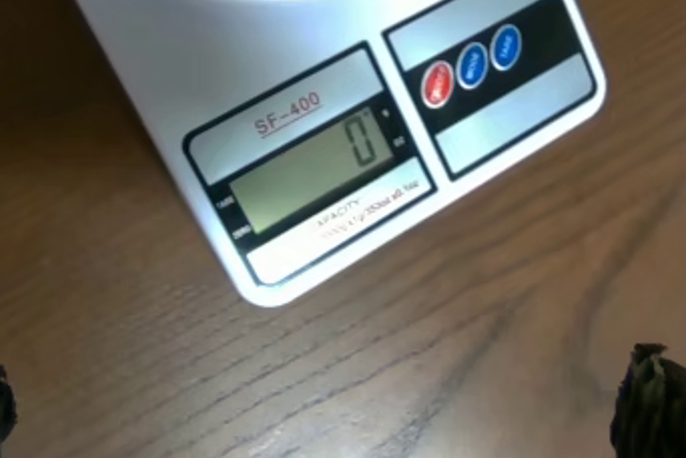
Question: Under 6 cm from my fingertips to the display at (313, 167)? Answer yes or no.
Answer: no

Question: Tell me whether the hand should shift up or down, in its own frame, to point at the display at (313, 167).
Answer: down

